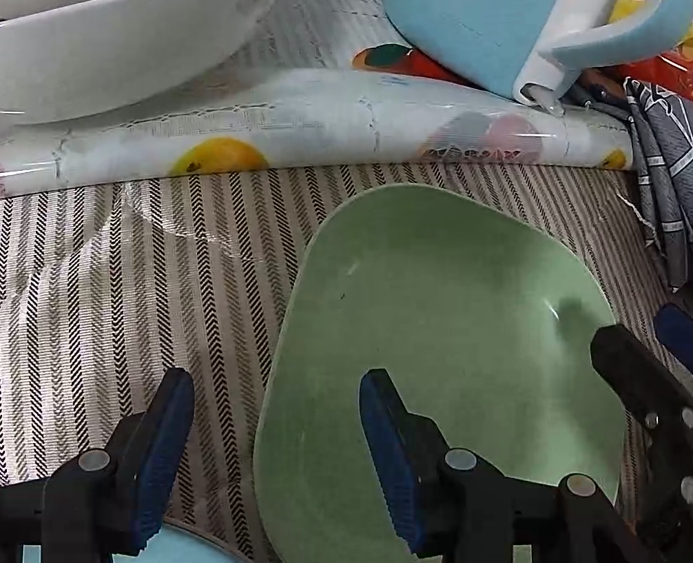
Q1. is the camera less than 90 millimeters away from the surface at [229, 343]
A1. no

Q2. Tell me the distance between the camera and the surface at [231, 490].
A2. 117 millimeters

Q3. So which is further, the surface at [395, 326] or the surface at [604, 369]?
A3. the surface at [395, 326]

Q4. Let me know the depth of the surface at [67, 109].
A4. 110 millimeters

Q5. What depth would a depth sensor at the camera report for the surface at [116, 516]?
A5. 57 millimeters

Q6. Tell me the distance between the camera and the surface at [405, 86].
A6. 185 millimeters

Q7. Any idea how far the surface at [67, 109] is from the surface at [604, 369]?
A7. 202 millimeters

